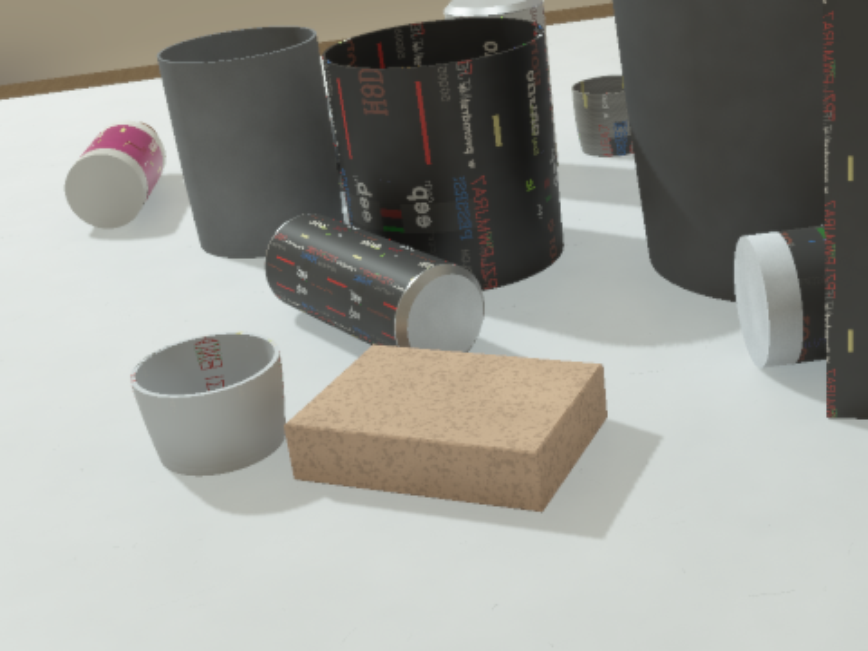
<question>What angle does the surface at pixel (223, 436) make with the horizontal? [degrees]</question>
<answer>83 deg</answer>
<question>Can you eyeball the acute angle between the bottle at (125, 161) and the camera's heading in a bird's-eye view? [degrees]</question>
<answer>2 deg</answer>
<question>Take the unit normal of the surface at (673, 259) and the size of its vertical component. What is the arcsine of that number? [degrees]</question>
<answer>5 deg</answer>
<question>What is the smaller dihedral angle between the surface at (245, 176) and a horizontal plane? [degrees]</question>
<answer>89 deg</answer>
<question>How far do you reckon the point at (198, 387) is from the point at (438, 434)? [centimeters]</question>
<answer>14.7 centimeters</answer>
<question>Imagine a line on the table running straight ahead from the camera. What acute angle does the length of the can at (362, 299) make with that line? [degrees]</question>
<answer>33 deg</answer>
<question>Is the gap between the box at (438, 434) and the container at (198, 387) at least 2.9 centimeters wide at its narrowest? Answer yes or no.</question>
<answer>No</answer>
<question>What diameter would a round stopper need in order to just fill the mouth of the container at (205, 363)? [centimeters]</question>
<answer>6.1 centimeters</answer>
